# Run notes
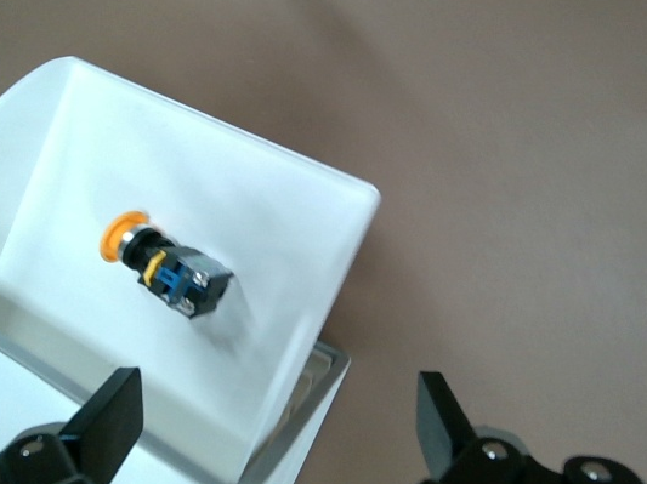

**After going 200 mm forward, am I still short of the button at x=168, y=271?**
Nope.

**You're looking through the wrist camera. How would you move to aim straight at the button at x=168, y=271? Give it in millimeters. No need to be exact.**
Left by 78 mm; up by 9 mm.

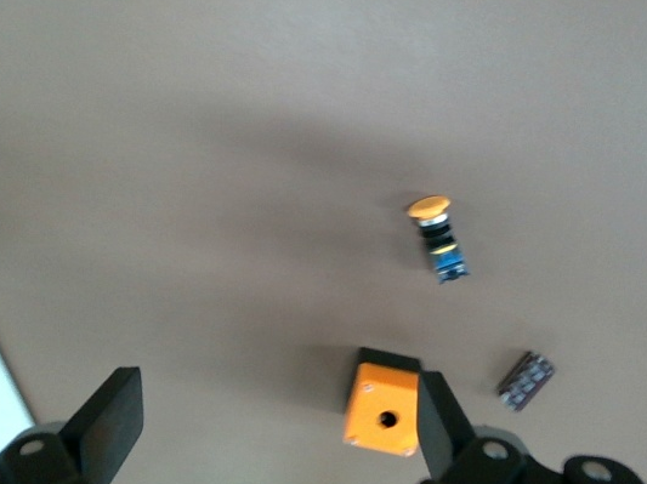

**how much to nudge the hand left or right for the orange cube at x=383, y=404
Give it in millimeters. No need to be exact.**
Right by 82 mm.

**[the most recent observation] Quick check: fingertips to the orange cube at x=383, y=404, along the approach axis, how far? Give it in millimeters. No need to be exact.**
~283 mm.

